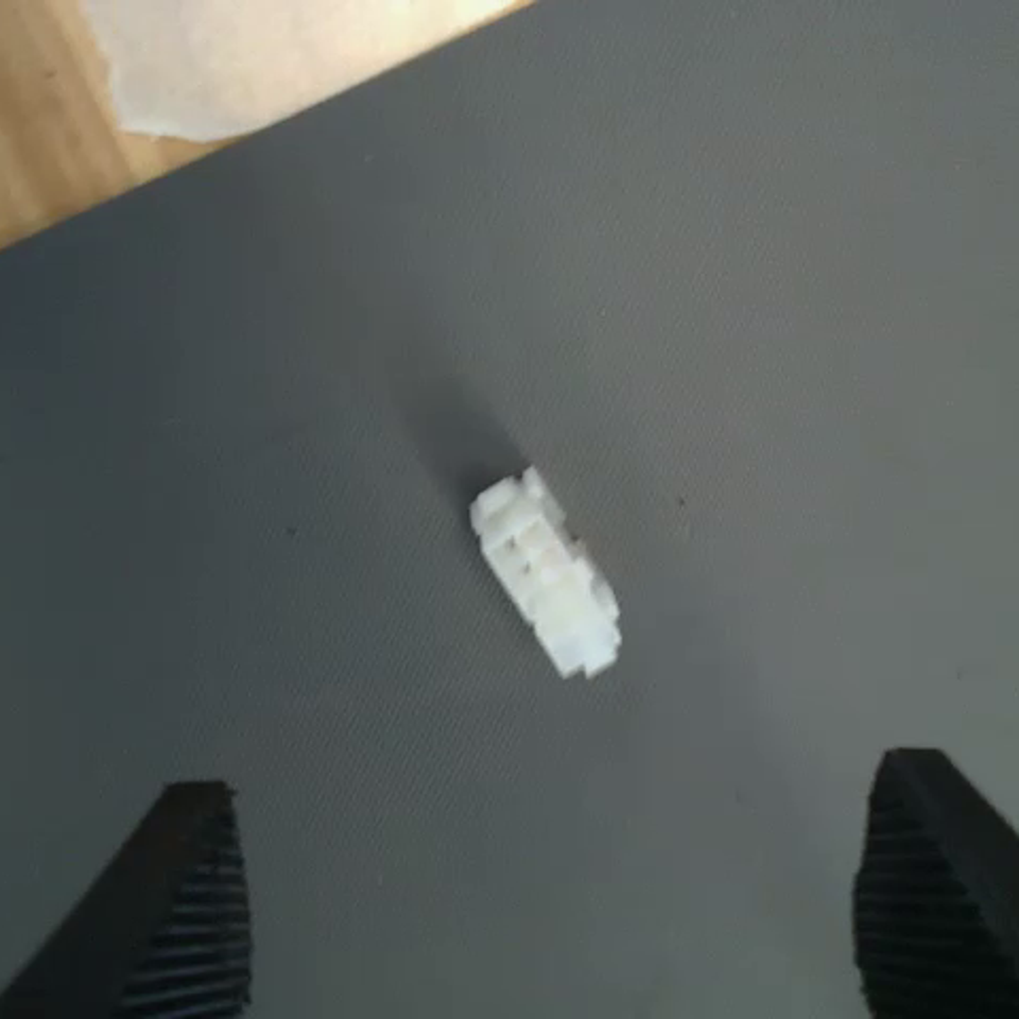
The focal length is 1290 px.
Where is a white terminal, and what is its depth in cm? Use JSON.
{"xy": [544, 576], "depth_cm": 19.1}
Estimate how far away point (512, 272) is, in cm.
19.1
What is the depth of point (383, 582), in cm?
20.2
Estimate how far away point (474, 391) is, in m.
0.20
